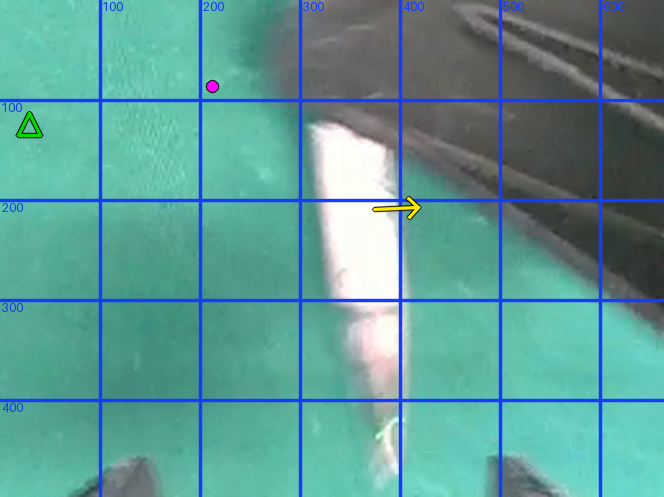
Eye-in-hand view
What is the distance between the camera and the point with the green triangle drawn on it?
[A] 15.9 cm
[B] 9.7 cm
[A]
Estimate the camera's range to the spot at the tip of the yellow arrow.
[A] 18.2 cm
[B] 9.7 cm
[A]
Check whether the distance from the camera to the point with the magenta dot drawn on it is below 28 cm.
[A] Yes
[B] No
[A]
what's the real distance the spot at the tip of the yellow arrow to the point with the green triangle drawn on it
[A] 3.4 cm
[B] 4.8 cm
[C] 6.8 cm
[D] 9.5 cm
[C]
